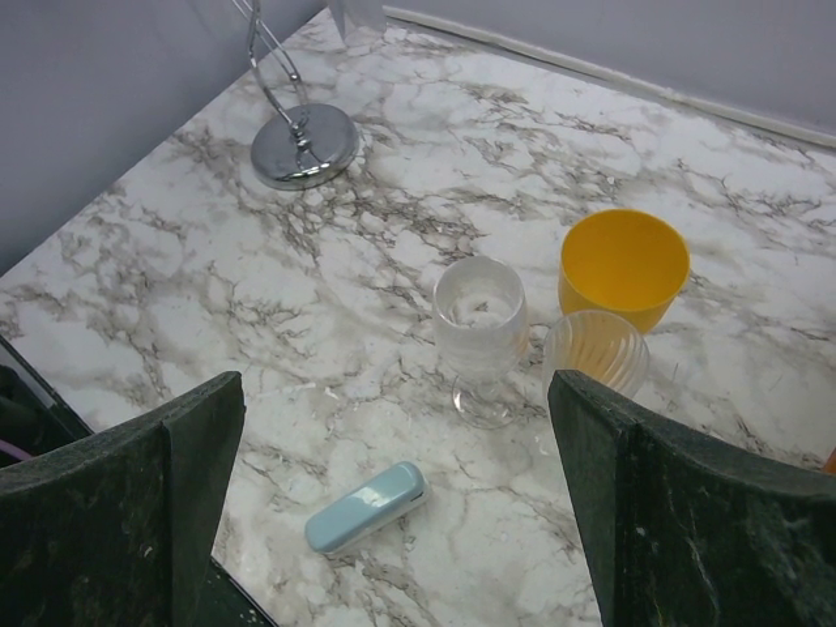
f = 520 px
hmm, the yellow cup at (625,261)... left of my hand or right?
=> right
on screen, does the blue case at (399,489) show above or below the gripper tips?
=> below
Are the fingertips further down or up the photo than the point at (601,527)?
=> up
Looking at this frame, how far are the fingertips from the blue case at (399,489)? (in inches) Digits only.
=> 11.0
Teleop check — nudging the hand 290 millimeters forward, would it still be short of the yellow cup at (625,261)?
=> nope
